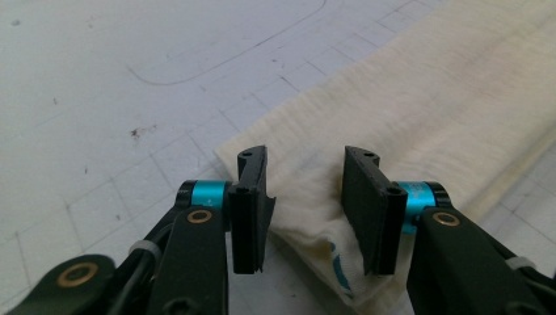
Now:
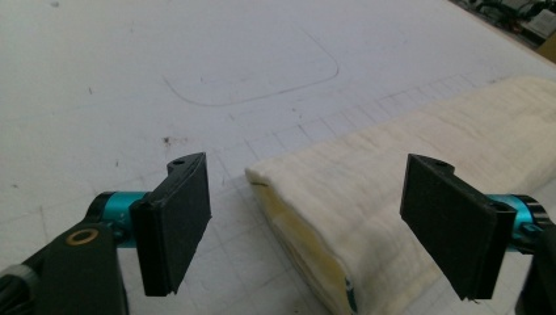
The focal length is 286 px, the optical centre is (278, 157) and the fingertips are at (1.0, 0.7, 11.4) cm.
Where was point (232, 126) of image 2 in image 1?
[204, 99]
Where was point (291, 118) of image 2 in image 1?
[272, 71]
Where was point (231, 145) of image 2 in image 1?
[204, 119]
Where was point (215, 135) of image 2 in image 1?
[186, 114]
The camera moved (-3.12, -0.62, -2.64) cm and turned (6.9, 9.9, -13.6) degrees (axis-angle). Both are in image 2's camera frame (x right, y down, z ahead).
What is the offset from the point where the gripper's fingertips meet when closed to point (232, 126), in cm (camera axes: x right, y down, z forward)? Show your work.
In image 1: (204, 99)
Lens distortion: small
Without the rotation = (204, 99) rotated by (-6.9, -9.9, 13.6) degrees = (164, 109)
Disparity in x = 164 − 232 = -68 px
Pixels from centre = 164 − 278 = -114 px
Depth = (focal length × move right − pixels from centre × move ahead) ÷ disparity = (286 × (-3.12) − (-114) × (-2.64)) ÷ (-68) = (-892.32 − 300.96) ÷ (-68) = -1193.28 ÷ (-68) = 17.5 cm
Right of the camera = (x − centre x) × depth ÷ focal length = (232 − 278) × 17.5 ÷ 286 = -2.8 cm
Down from the camera = (y − centre y) × depth ÷ focal length = (126 − 157) × 17.5 ÷ 286 = -1.9 cm
From the fingertips = (right, down, depth) − fingertips = (-2.8, -1.9, 17.5) − (1.0, 0.7, 11.4) = (-3.8, -2.6, 6.1) cm
Between the fingers? no
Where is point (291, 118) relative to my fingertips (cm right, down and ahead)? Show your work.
In image 1: (272, 71)
Lens distortion: small
Without the rotation = (272, 71) rotated by (-6.9, -9.9, 13.6) degrees = (239, 102)
Disparity in x = 239 − 291 = -52 px
Pixels from centre = 239 − 278 = -39 px
Depth = (focal length × move right − pixels from centre × move ahead) ÷ disparity = (286 × (-3.12) − (-39) × (-2.64)) ÷ (-52) = (-892.32 − 102.96) ÷ (-52) = -995.28 ÷ (-52) = 19.1 cm
Right of the camera = (x − centre x) × depth ÷ focal length = (291 − 278) × 19.1 ÷ 286 = 0.9 cm
Down from the camera = (y − centre y) × depth ÷ focal length = (118 − 157) × 19.1 ÷ 286 = -2.6 cm
From the fingertips = (right, down, depth) − fingertips = (0.9, -2.6, 19.1) − (1.0, 0.7, 11.4) = (-0.1, -3.3, 7.7) cm
Between the fingers? no
